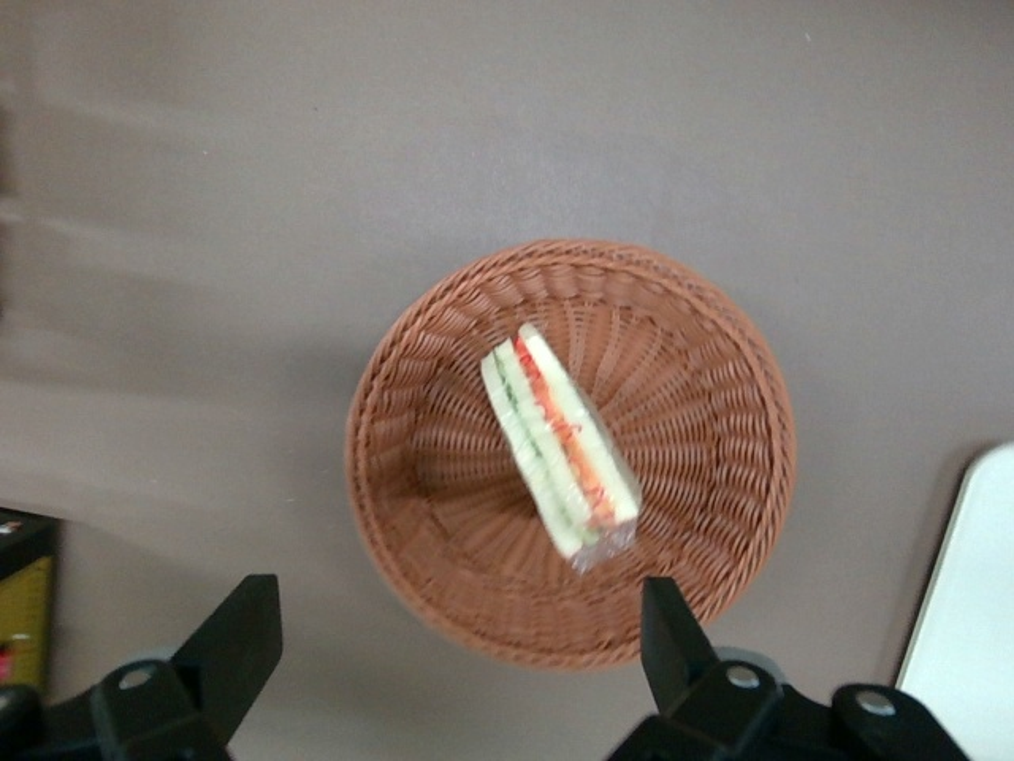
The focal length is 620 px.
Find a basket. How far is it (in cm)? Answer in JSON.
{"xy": [430, 523], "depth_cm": 44.9}
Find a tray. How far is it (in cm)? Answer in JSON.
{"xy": [975, 604], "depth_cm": 47.3}
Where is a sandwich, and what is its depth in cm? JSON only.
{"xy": [556, 446], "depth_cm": 35.6}
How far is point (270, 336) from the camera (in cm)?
44.2
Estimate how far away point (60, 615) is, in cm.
48.2
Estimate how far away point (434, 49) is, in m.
0.407
